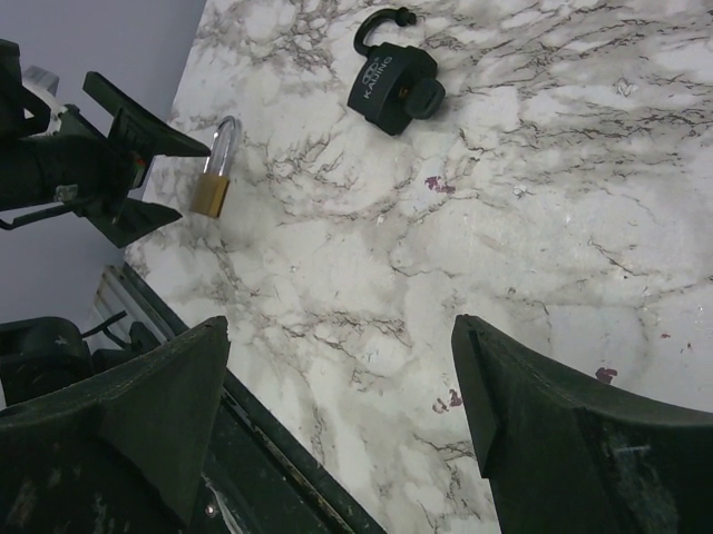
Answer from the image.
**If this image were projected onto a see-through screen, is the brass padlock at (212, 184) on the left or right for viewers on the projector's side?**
Left.

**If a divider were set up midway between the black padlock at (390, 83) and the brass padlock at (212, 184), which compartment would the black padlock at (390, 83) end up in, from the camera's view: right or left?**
Right.

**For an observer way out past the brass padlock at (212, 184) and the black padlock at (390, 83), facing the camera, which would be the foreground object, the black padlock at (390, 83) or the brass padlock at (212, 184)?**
The brass padlock.

